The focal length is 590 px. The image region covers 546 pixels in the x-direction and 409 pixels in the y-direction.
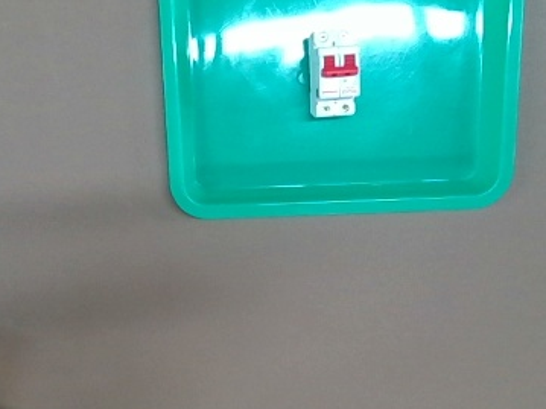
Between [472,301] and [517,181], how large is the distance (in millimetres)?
132

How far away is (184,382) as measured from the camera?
2.087 ft

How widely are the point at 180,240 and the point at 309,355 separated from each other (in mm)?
188

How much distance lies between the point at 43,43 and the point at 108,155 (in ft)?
0.417

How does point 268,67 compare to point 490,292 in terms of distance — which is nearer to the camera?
point 268,67

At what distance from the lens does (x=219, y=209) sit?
585mm

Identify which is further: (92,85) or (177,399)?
(177,399)

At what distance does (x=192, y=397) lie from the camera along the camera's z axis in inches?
25.20

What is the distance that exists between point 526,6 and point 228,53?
0.287m

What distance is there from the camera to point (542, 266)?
64.1 cm

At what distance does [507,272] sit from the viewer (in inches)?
25.18

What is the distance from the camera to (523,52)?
1.977 feet

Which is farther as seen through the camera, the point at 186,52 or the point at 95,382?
the point at 95,382

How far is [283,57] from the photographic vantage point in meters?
0.587

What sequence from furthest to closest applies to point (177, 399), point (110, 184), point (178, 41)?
point (177, 399)
point (110, 184)
point (178, 41)

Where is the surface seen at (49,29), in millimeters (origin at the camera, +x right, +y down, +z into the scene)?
(-221, -173, 566)

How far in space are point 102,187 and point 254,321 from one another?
0.215 metres

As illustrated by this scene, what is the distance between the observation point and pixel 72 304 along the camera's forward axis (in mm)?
614

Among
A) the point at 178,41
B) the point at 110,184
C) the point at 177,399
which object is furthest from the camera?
the point at 177,399

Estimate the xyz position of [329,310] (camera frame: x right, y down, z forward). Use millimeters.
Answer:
(58, 114, 634)

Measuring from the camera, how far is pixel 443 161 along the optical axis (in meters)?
0.615

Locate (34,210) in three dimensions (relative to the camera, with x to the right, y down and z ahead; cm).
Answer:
(-25.0, 0.6, 59.4)

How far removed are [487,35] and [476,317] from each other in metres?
0.286
